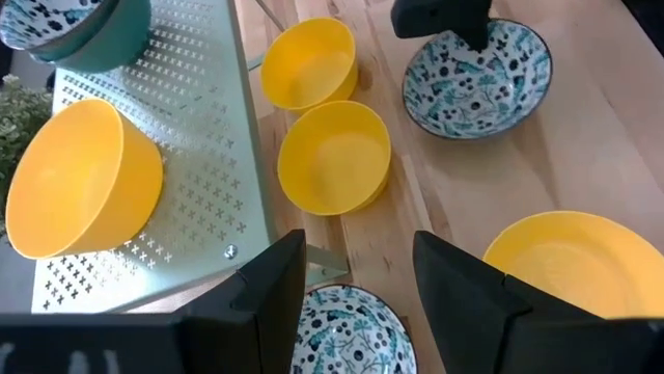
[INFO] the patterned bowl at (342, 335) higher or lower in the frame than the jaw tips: Lower.
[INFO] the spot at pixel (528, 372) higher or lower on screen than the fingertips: Lower.
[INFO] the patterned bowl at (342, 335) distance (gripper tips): 23.3 centimeters.
